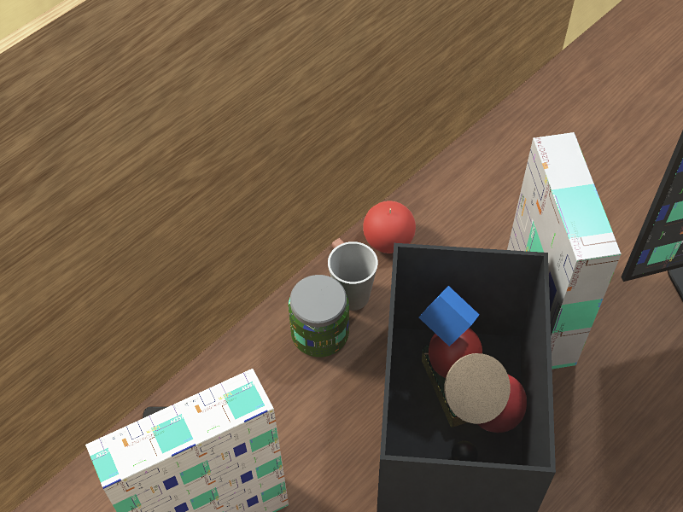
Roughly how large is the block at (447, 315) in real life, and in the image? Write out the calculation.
Actual size ≈ 5.7 cm
Edge pixels: (433, 301), (464, 331)
Apparent size = √((464 − 433)² + (331 − 301)²) = 43 px
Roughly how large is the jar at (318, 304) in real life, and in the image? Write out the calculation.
Actual size ≈ 12.1 cm
Edge pixels: (318, 275), (318, 356)
Apparent size = 356 − 275 = 81 px
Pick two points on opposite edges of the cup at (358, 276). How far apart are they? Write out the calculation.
Actual size ≈ 8.5 cm
Edge pixels: (340, 244), (369, 294)
Apparent size = √((369 − 340)² + (294 − 244)²) = 58 px
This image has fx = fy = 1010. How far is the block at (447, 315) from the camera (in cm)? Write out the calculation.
Distance = focal length × actual size / apparent size = 1010 × 5.7 / 43 = 133.9 cm
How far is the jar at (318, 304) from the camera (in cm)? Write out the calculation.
Distance = focal length × actual size / apparent size = 1010 × 12.1 / 81 = 150.9 cm
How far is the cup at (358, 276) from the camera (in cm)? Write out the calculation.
Distance = focal length × actual size / apparent size = 1010 × 8.5 / 58 = 148.0 cm
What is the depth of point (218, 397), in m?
1.104
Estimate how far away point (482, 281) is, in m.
1.371
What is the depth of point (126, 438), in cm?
107.9
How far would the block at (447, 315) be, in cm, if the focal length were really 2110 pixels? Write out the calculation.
Distance = focal length × actual size / apparent size = 2110 × 5.7 / 43 = 279.7 cm
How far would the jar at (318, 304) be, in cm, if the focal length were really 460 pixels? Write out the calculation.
Distance = focal length × actual size / apparent size = 460 × 12.1 / 81 = 68.7 cm
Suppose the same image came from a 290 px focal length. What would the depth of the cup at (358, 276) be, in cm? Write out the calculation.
Distance = focal length × actual size / apparent size = 290 × 8.5 / 58 = 42.5 cm
